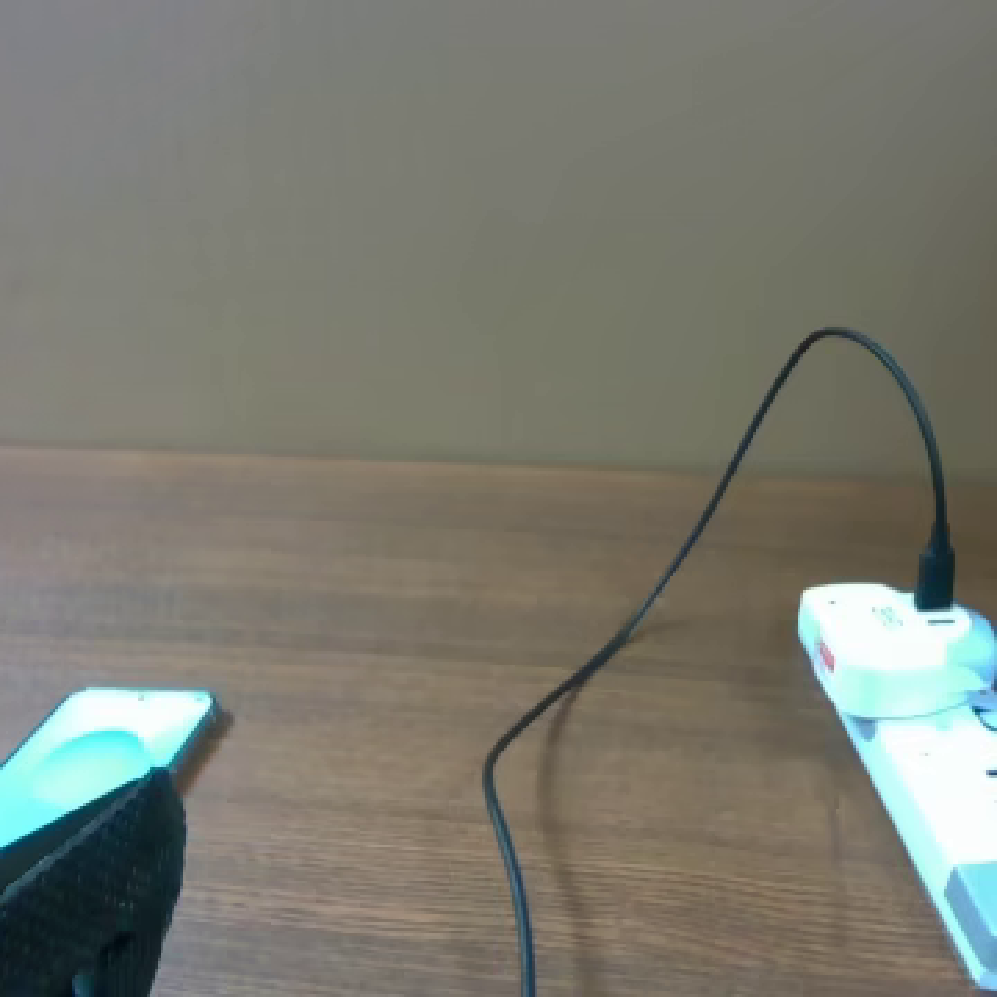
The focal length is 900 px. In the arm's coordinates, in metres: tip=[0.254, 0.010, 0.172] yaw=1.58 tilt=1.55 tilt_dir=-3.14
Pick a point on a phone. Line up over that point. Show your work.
Phone: pixel (117, 732)
Going straight down, the gripper lands: below the image
Error right in the image: about -0.204 m
Error up in the image: about 0.220 m
Image right, in the arm's axes = (cos(yaw), sin(yaw)) = (cos(1.58), sin(1.58)) = (-0.009, 1.000)
Image up, in the arm's axes = (-sin(yaw), cos(yaw)) = (-1.000, -0.009)
Move = error right * image right + error up * image up = -0.204 * (-0.009, 1.000) + 0.220 * (-1.000, -0.009) = (-0.218, -0.206) m
Target = tip + move = (0.254, 0.010) + (-0.218, -0.206) = (0.036, -0.196) m
Length of the move = sqrt((-0.218)^2 + (-0.206)^2) = 0.300 m
Lined up before the move (within 0.02 m)? 0.300 >= 0.02, so no
